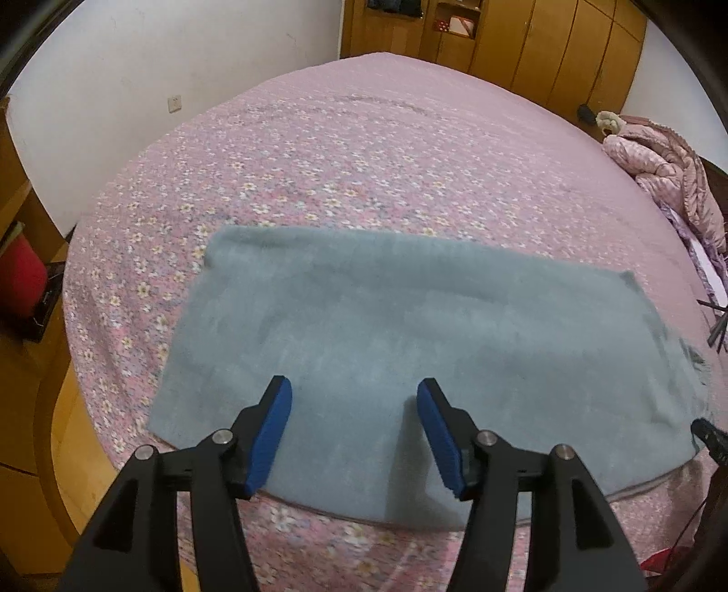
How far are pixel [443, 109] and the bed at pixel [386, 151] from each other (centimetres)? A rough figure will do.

I'd say 25 cm.

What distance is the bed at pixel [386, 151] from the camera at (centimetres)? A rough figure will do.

Approximately 24 cm.

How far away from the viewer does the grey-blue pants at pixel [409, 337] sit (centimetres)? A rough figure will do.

About 14 cm.

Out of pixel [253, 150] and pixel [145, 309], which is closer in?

Pixel [145, 309], it seems.

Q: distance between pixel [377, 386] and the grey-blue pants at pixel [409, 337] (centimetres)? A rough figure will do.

~3 cm

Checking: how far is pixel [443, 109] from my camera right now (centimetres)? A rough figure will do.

I'd say 36 cm.

